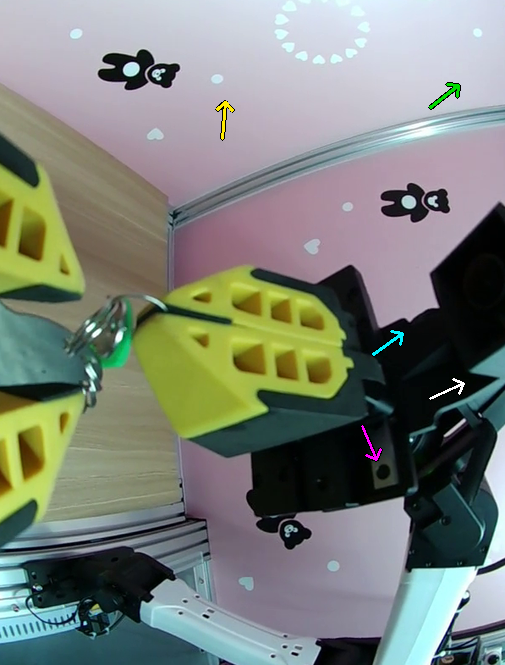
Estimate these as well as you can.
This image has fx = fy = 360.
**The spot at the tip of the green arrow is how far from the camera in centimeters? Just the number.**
52.4

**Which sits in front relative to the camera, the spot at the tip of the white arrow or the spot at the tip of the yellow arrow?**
spot at the tip of the white arrow

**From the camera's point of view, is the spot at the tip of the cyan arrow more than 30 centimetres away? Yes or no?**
no

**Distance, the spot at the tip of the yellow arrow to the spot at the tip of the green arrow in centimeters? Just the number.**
52.9

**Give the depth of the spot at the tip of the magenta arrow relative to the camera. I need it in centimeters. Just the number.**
12.2

